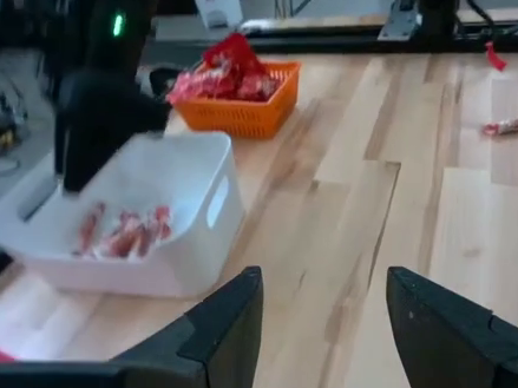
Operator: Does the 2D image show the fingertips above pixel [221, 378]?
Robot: yes
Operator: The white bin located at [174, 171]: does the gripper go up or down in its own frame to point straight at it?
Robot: down
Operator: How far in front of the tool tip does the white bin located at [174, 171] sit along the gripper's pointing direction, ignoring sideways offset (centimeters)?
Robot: 28.9
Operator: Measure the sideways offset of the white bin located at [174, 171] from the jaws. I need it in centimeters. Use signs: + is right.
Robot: -13.2
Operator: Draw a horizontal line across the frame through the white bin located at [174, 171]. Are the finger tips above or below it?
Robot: below
